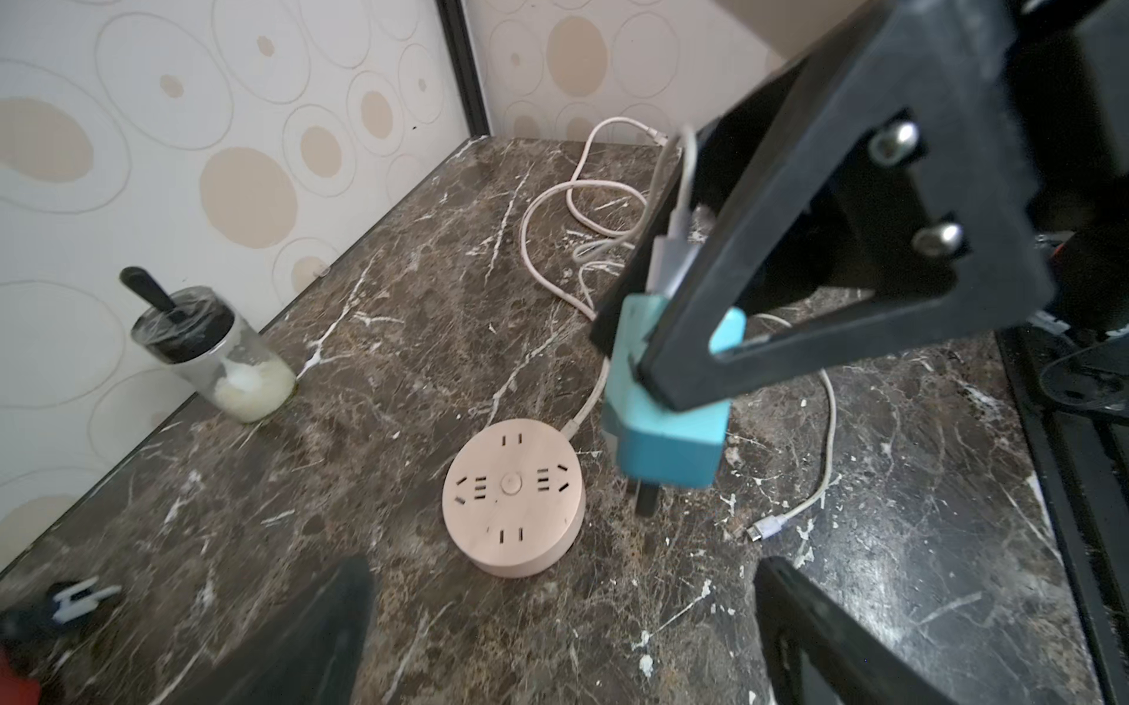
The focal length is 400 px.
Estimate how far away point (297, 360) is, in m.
0.43
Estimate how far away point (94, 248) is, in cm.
36.0
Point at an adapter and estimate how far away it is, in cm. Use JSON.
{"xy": [668, 437], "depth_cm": 9.7}
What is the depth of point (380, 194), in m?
0.62
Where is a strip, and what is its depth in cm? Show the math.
Pixel: (513, 498)
Edge pixels: (442, 498), (585, 498)
Span in the image = 585 − 442 = 143 px
Actual span ≈ 10.2 cm
Distance from the camera = focal length × actual span / span in the image = 400 × 10.2 / 143 = 28.5 cm
